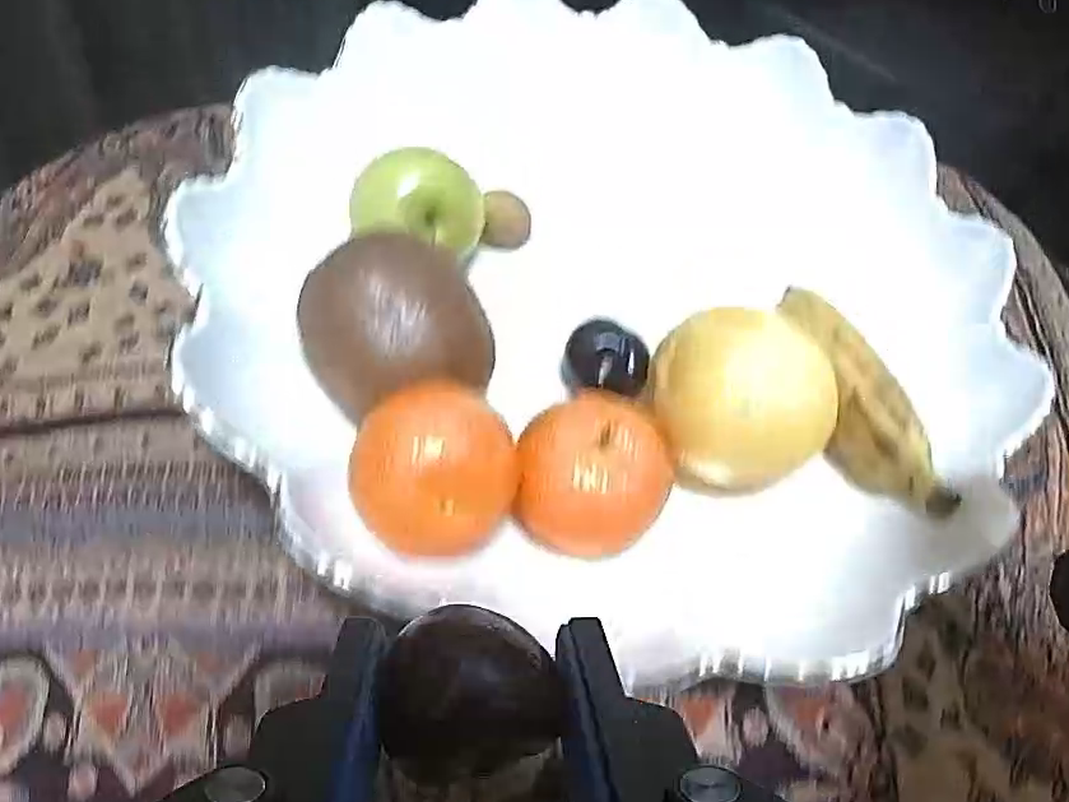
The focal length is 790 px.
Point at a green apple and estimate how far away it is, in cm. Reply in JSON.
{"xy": [417, 198], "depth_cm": 25.0}
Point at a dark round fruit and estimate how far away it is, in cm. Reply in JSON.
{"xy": [474, 692], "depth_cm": 10.6}
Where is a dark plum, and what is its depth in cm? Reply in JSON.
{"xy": [604, 357], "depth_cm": 24.2}
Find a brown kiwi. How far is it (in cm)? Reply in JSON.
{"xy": [391, 323], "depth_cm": 21.6}
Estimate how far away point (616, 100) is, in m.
0.302
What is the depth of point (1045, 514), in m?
0.248
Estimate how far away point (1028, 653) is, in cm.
21.9
